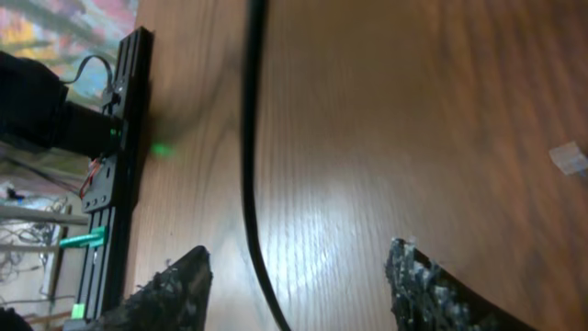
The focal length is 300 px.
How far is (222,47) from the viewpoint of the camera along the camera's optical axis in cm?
38.2

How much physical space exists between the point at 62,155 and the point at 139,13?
32.5 centimetres

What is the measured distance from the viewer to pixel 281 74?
0.31 metres

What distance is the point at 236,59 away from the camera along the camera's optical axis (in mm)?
360

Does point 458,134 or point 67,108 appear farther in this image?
point 67,108

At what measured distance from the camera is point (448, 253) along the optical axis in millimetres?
191

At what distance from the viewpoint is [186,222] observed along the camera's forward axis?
0.32 metres

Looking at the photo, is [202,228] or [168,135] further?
[168,135]

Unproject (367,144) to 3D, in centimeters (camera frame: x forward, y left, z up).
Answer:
(24.1, -6.2, 1.6)

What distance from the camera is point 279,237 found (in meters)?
0.26

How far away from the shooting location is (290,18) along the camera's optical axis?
33.1 centimetres

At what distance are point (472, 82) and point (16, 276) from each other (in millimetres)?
3355

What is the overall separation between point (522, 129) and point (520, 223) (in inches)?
2.39

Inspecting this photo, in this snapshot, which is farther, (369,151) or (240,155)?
(240,155)

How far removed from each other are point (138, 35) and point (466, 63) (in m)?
0.47

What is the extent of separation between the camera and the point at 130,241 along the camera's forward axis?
1.203 ft

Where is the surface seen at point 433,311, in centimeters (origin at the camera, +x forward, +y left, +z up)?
(6.6, -3.1, -3.3)

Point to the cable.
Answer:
(250, 165)
